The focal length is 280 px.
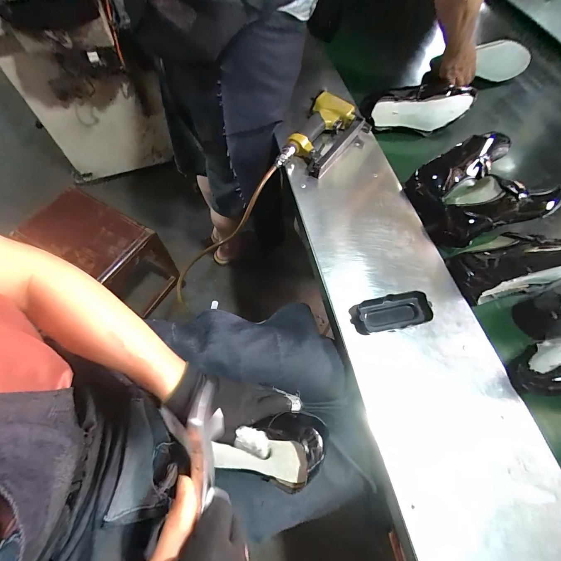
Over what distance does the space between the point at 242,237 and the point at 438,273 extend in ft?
2.508

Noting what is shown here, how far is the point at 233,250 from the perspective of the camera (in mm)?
1189

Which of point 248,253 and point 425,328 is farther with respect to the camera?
point 248,253

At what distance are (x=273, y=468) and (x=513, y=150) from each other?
6.668 feet

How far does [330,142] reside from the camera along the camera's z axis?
0.630 metres

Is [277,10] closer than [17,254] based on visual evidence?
No

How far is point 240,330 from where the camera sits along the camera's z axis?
18.00 inches

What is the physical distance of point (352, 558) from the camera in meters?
0.842

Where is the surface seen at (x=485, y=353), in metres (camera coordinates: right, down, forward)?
(0.311, 0.111, 0.431)

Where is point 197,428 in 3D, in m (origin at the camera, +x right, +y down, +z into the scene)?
(-0.069, 0.123, 0.237)

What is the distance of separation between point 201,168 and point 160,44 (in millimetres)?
422

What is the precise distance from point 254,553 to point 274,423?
79.5 cm

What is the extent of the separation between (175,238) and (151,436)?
45.30 inches

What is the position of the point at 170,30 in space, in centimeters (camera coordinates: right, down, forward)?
(-18.9, -43.0, 49.0)

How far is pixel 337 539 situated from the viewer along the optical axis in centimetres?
85.9

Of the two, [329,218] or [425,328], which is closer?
[425,328]

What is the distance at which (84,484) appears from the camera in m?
0.337

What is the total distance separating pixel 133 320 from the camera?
36.5cm

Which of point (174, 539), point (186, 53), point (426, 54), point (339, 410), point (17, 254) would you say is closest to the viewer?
point (174, 539)

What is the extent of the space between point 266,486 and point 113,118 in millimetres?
1490

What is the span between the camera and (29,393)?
0.863 ft

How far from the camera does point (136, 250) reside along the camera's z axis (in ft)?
2.886

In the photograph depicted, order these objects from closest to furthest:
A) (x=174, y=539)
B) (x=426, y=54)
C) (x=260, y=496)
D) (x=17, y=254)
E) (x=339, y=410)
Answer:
(x=174, y=539) < (x=17, y=254) < (x=260, y=496) < (x=339, y=410) < (x=426, y=54)
